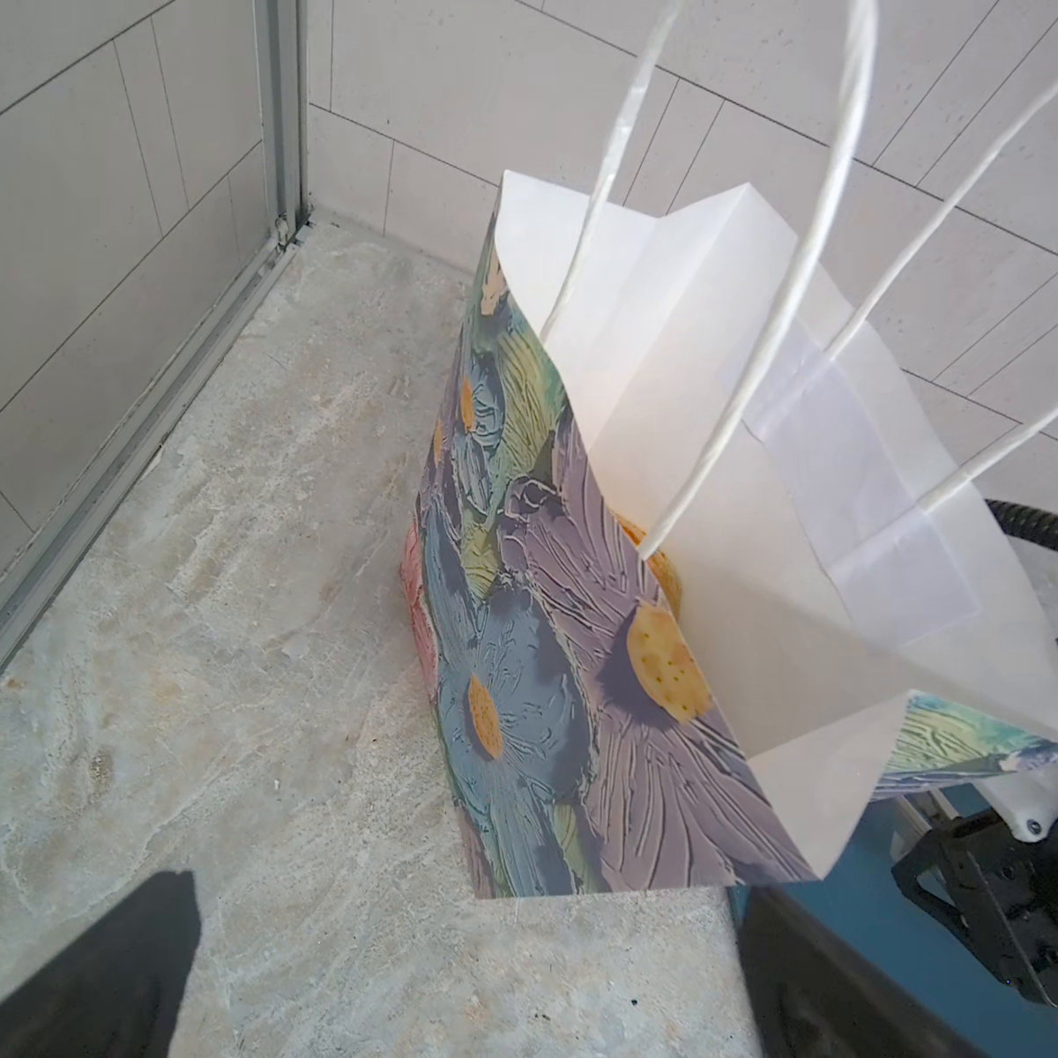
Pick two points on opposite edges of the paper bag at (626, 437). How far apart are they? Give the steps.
Real size ≈ 21.9 cm
Endpoints: (512, 173), (817, 876)
Size in pixels = √((817 - 512)² + (876 - 173)²) = 766 px
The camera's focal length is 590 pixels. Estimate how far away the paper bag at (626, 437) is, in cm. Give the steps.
Depth = focal length × real size / size in pixels = 590 × 21.9 / 766 = 16.9 cm
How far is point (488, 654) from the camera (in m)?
0.245
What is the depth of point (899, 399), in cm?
20.8
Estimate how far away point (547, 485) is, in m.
0.175
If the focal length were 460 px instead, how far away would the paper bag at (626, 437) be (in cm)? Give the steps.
Depth = focal length × real size / size in pixels = 460 × 21.9 / 766 = 13.2 cm
